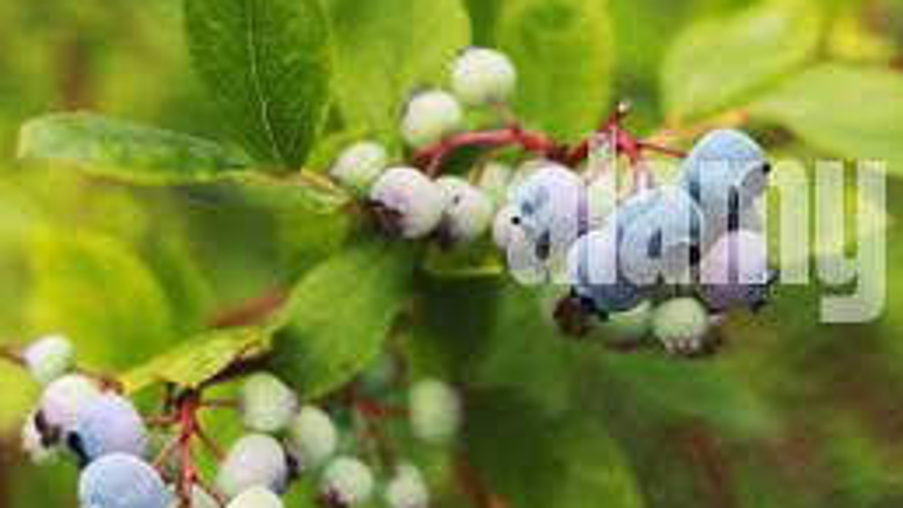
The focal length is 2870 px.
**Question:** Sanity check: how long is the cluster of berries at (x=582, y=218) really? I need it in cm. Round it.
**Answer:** Approximately 6 cm

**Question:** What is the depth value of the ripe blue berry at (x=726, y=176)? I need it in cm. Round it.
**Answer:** Approximately 41 cm

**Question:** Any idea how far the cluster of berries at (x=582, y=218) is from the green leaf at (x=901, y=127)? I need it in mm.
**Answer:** Approximately 72 mm

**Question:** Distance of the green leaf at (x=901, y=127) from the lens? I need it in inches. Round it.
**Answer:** Approximately 18 in

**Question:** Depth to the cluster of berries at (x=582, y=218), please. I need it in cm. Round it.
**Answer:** Approximately 42 cm

